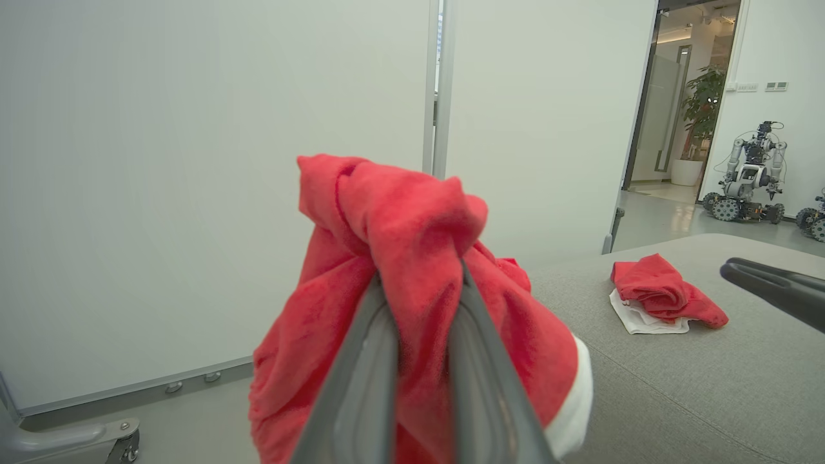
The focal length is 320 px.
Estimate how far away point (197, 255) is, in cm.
68.4
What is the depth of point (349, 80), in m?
0.749
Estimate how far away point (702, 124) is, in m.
3.813
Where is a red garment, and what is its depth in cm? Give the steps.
Position in the image: (648, 281)
Edge pixels: (651, 314), (682, 280)
Apparent size = √((682 − 651)² + (314 − 280)²) = 46 px
Real size ≈ 7.4 cm
Distance = focal length × real size / apparent size = 320 × 7.4 / 46 = 51.5 cm
